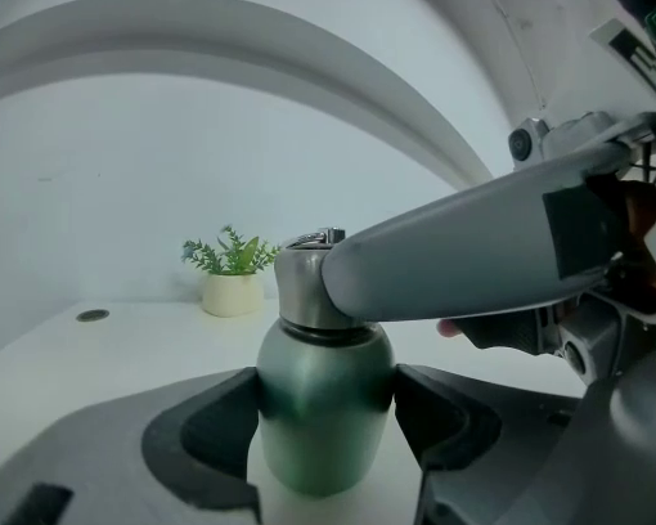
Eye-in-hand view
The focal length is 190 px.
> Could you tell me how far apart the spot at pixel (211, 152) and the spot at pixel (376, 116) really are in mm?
roughly 591mm
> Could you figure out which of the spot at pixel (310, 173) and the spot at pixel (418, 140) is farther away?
The farther one is the spot at pixel (418, 140).
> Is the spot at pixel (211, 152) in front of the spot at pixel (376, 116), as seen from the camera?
Yep
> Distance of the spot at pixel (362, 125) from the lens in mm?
The depth is 604mm.
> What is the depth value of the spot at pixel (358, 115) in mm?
Roughly 591mm.
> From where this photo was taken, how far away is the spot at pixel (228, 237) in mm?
The spot at pixel (228, 237) sits about 375mm away.
